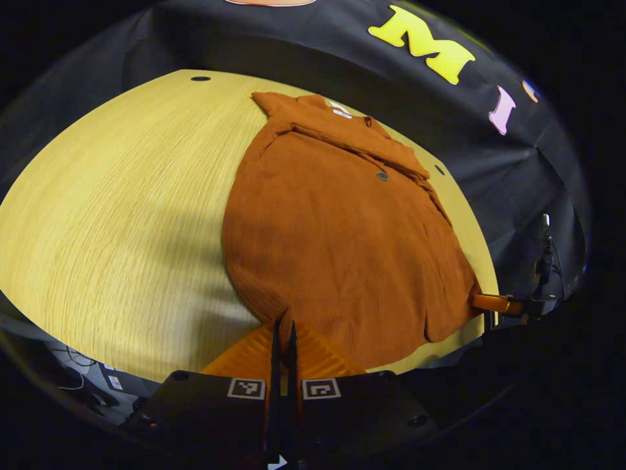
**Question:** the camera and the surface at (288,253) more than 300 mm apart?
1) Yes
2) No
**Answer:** 2) No

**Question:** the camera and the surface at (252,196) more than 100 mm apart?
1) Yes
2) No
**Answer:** 1) Yes

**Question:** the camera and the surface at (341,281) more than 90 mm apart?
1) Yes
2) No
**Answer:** 1) Yes

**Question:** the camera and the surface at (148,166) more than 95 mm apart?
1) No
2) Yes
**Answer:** 2) Yes

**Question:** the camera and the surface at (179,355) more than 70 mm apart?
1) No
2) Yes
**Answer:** 2) Yes

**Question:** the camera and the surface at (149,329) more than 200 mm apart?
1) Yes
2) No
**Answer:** 2) No

